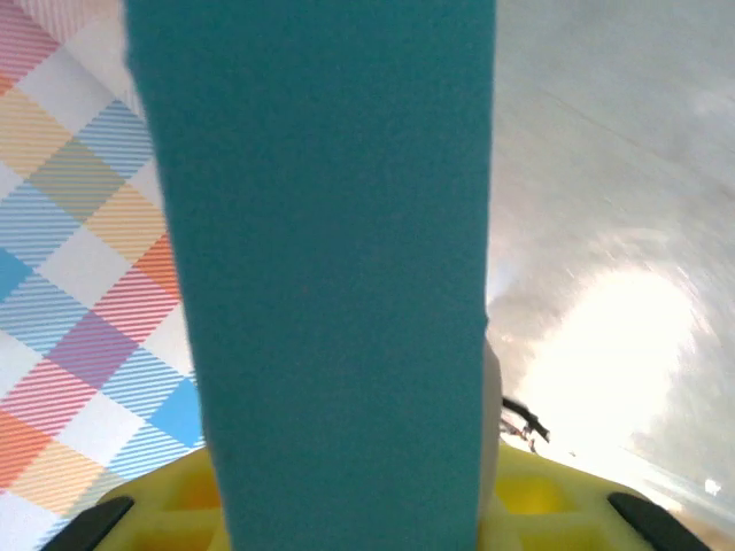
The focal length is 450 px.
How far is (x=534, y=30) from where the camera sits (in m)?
0.120

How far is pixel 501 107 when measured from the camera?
0.495ft

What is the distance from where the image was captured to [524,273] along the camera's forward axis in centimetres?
23.5

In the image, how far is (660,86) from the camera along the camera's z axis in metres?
0.110

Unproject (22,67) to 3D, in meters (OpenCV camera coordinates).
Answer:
(-0.450, -0.278, 0.593)

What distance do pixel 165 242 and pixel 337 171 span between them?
71.3cm

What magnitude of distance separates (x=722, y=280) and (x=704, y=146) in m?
0.056

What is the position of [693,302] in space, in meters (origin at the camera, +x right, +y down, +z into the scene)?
(0.123, 0.009, 0.166)

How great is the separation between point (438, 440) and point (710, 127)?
11.1 centimetres

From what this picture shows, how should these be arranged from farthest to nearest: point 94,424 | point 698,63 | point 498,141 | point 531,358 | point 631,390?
point 94,424 → point 531,358 → point 631,390 → point 498,141 → point 698,63

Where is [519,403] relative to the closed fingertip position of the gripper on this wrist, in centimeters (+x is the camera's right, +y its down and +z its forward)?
(16.3, 9.7, 37.8)

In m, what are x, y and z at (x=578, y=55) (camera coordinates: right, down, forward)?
(0.057, -0.058, 0.118)

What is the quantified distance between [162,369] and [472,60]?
2.475ft

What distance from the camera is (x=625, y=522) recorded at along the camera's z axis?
0.057 m

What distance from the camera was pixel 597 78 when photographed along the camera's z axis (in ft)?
0.391

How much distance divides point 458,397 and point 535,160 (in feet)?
0.436

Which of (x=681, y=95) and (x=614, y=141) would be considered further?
(x=614, y=141)

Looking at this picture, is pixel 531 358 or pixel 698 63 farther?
pixel 531 358

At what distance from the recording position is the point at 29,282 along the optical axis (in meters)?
0.618

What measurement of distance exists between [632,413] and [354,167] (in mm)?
318

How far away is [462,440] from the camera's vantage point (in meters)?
0.052

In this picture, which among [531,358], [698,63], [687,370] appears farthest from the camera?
[531,358]

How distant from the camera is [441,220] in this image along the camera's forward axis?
4.7 cm

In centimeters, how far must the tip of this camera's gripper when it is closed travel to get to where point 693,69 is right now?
11.1

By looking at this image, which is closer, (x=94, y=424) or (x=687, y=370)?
(x=687, y=370)

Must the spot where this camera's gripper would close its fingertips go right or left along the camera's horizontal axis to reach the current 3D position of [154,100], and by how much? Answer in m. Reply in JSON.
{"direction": "left", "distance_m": 0.021}

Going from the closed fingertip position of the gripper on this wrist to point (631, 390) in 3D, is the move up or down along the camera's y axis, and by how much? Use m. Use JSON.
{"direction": "down", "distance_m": 0.032}
